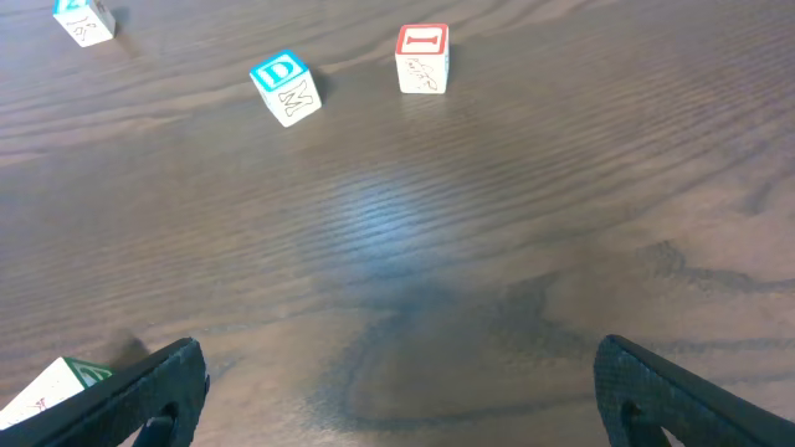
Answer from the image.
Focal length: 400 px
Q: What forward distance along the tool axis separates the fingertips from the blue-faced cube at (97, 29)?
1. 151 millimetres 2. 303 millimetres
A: 2
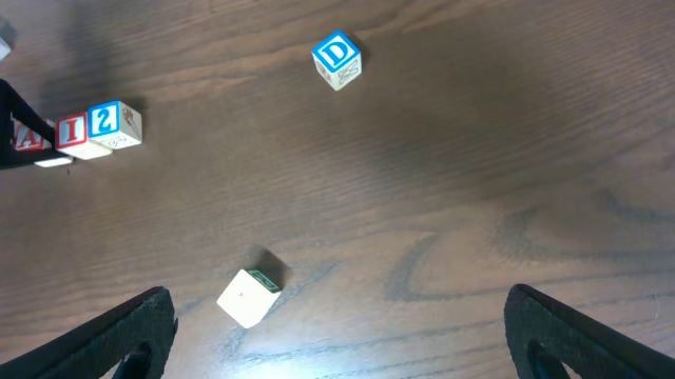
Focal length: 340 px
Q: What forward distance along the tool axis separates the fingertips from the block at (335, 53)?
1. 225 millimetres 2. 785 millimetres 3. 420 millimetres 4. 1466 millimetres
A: 1
